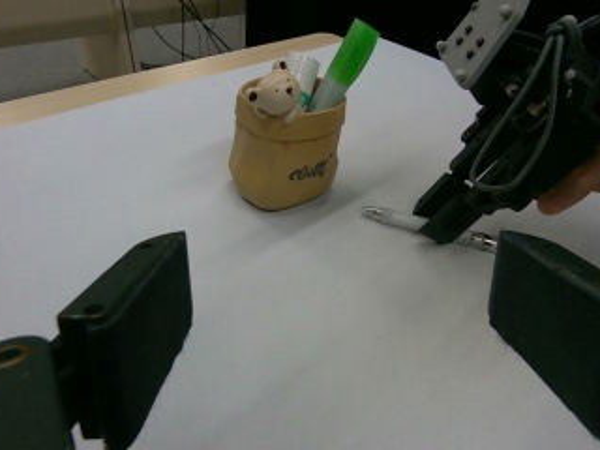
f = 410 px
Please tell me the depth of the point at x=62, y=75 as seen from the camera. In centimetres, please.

194.0 cm

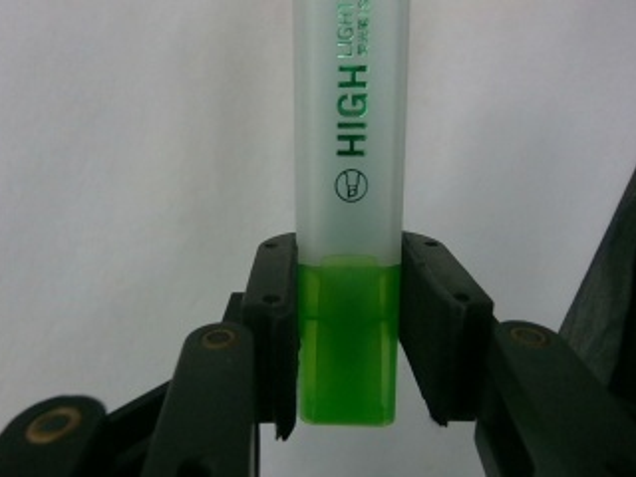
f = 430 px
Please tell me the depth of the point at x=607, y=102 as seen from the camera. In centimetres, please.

15.7 cm

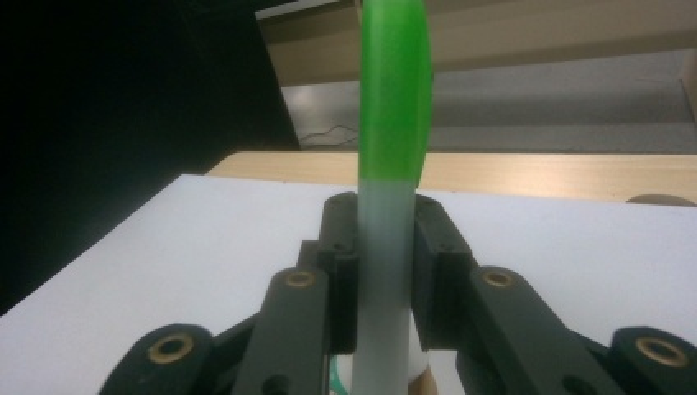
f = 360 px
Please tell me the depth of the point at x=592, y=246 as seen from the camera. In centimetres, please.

23.9 cm

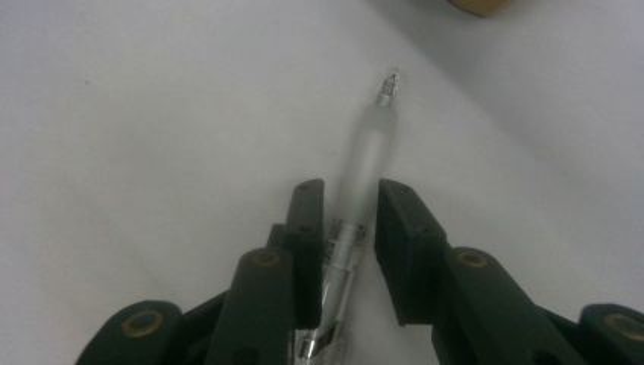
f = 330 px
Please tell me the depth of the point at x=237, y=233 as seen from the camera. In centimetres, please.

11.3 cm

